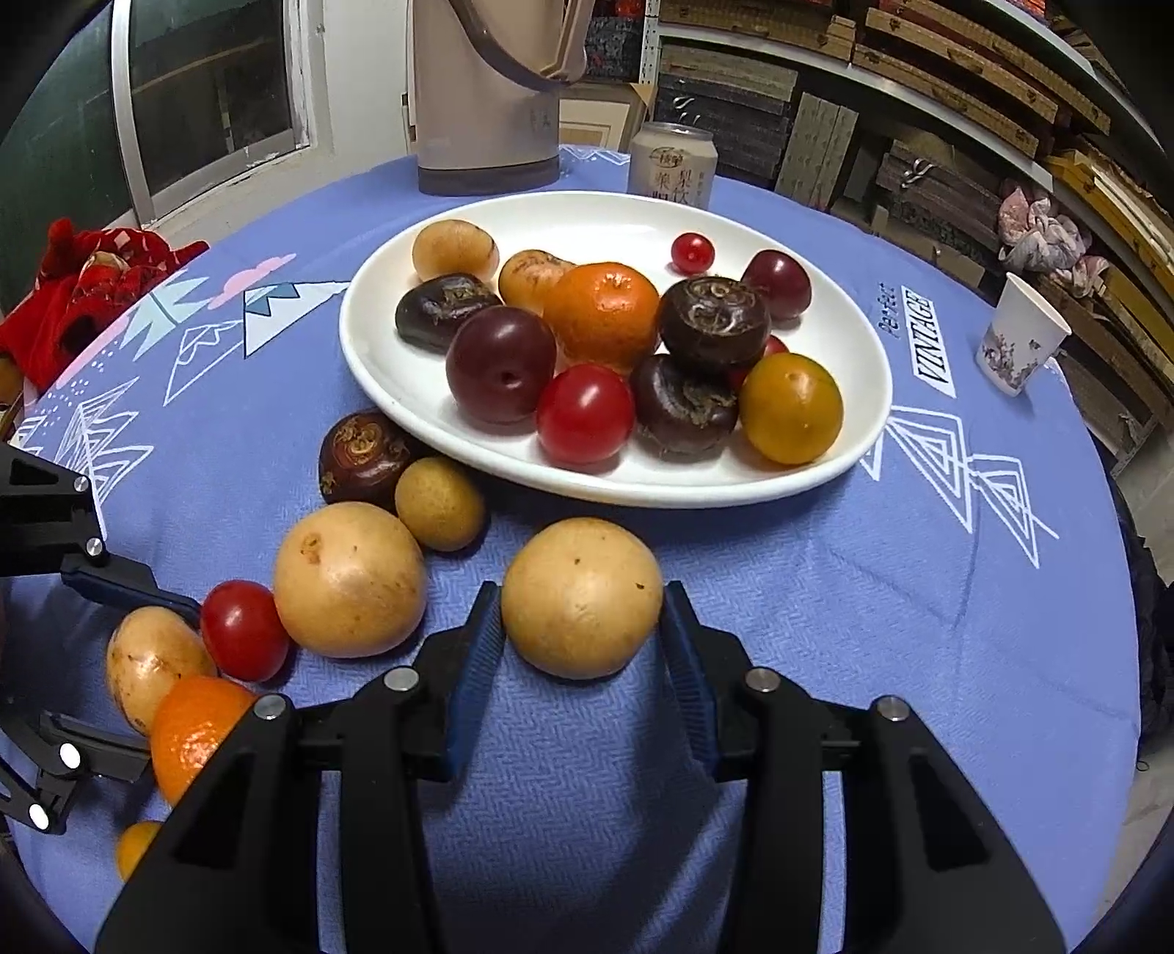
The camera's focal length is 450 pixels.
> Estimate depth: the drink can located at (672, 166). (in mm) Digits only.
254
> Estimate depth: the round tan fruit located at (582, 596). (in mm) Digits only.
102
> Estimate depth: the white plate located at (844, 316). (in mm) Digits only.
201
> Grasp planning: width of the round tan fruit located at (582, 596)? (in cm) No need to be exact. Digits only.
4
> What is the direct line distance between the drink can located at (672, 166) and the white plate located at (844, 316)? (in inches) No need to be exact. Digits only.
6
